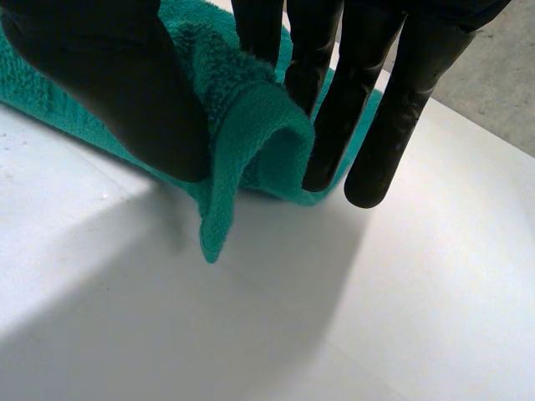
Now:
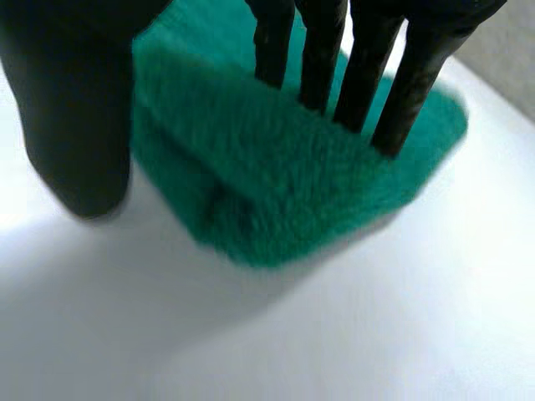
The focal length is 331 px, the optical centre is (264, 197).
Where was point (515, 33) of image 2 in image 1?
out of view
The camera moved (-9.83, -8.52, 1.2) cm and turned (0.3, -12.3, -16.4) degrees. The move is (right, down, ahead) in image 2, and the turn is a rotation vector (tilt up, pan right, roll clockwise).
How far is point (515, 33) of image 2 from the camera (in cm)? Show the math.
In image 1: out of view, so can't triangulate
Estimated depth ≈ 50.0 cm
